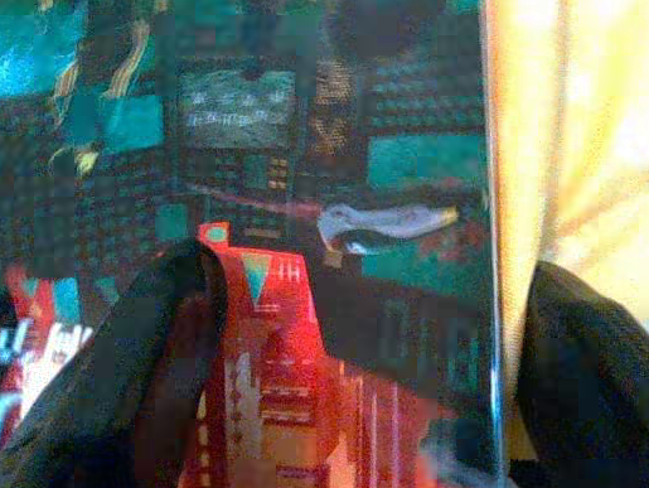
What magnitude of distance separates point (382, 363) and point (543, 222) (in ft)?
0.133

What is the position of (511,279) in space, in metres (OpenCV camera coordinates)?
(0.033, 0.006, 0.091)

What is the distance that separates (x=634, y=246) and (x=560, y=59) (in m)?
0.040

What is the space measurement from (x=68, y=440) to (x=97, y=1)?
9.8 cm

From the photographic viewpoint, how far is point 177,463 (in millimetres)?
78

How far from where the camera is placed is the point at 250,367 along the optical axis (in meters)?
0.098

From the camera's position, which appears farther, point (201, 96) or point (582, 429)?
point (201, 96)

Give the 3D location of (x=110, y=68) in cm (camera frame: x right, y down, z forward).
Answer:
(-4.7, -3.9, 10.9)

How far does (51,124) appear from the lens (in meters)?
0.108

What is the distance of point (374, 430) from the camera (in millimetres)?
91

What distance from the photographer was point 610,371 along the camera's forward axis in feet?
0.225

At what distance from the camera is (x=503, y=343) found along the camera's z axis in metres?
0.089

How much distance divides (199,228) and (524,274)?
63 millimetres

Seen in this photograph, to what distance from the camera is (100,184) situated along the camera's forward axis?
0.105 meters

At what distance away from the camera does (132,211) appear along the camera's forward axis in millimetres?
103

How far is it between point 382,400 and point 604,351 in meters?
0.037

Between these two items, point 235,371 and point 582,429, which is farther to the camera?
point 235,371

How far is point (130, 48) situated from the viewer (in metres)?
0.110

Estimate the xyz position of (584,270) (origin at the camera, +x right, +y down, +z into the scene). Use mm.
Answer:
(50, 5, 97)

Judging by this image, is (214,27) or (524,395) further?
(214,27)

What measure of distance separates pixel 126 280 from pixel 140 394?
0.144 feet
